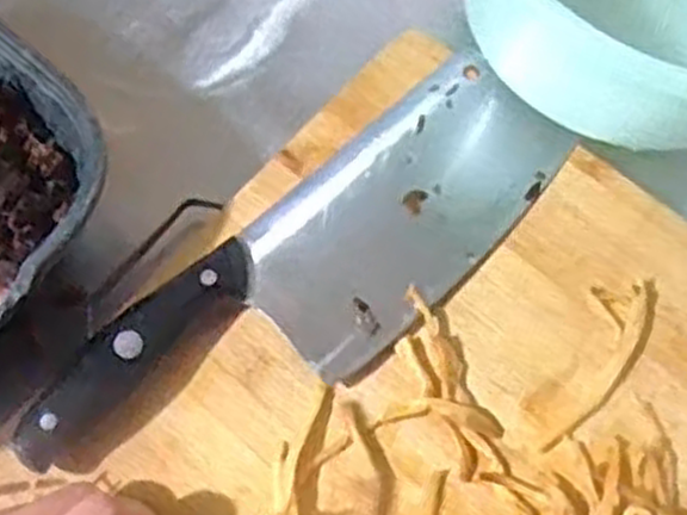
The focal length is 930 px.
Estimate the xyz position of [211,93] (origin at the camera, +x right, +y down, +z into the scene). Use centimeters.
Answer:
(-7.0, -8.7, 49.2)

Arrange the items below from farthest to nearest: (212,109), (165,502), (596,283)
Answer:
(212,109)
(596,283)
(165,502)

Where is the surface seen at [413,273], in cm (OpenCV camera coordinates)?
(3.1, 0.7, 42.9)

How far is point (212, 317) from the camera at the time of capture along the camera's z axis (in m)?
0.413

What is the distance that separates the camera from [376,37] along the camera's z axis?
51.6cm

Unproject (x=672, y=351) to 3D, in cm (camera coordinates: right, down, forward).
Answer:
(14.6, 4.2, 43.2)

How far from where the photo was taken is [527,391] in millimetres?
423

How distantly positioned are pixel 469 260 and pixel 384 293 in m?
0.046

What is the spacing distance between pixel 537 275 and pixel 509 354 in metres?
0.040

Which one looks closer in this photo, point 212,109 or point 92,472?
point 92,472

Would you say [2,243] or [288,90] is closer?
[2,243]

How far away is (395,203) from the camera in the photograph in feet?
1.443

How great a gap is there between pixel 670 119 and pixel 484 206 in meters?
0.093

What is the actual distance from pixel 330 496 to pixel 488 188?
0.163 m

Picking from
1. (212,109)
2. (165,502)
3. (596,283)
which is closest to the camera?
(165,502)

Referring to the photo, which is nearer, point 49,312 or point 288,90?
point 49,312

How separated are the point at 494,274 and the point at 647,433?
9.4 cm

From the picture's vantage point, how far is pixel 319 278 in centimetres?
42.3

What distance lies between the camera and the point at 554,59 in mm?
449

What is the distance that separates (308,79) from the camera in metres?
0.504

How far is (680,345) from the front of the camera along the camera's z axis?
434 millimetres

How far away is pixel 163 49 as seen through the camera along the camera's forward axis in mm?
498

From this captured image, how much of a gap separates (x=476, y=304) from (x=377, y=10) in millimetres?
186
